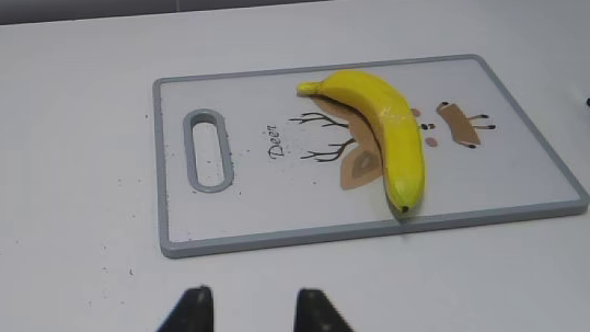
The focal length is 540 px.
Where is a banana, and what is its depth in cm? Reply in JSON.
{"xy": [361, 90], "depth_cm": 51.2}
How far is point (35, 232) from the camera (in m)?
0.435
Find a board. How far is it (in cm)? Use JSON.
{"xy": [264, 167], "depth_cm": 48.1}
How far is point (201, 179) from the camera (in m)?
0.472
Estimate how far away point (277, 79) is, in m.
0.569
